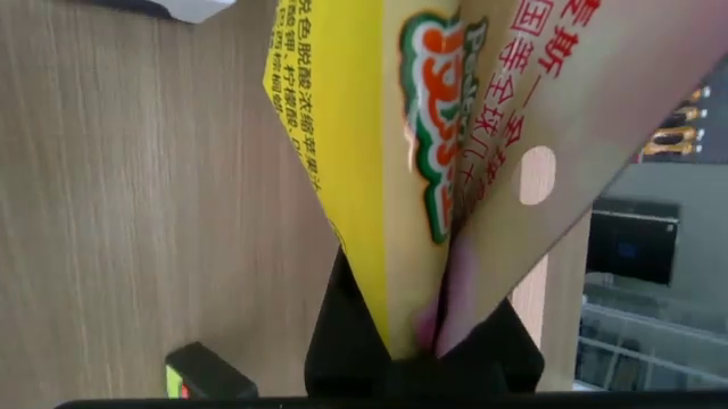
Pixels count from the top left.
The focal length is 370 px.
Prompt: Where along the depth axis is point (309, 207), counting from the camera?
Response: Approximately 17 in.

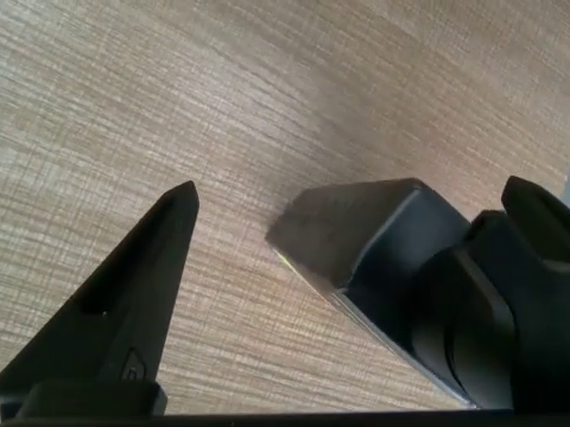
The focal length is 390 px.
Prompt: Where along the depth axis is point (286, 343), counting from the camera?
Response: Approximately 8 in.

